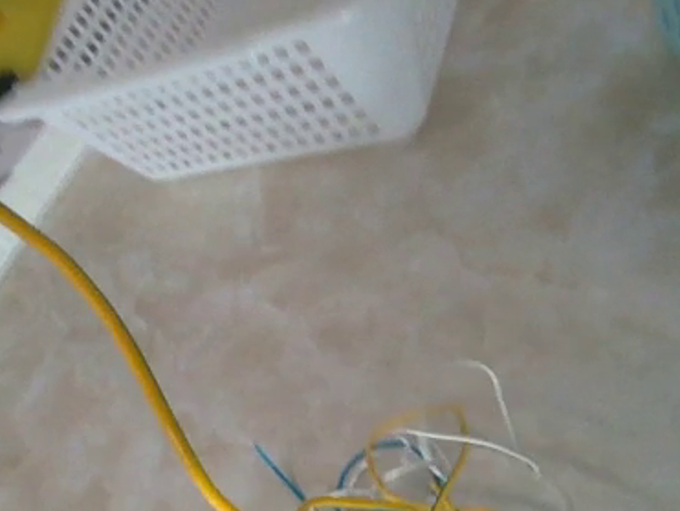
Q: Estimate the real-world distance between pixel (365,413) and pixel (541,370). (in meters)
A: Around 0.071 m, point to point.
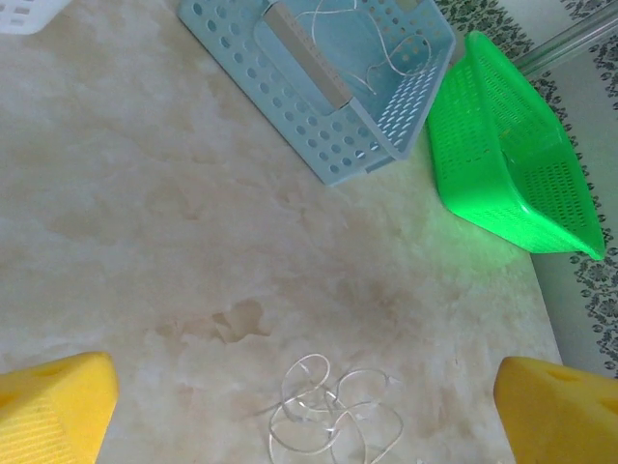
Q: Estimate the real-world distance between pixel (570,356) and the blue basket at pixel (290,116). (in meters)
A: Around 0.668 m, point to point.
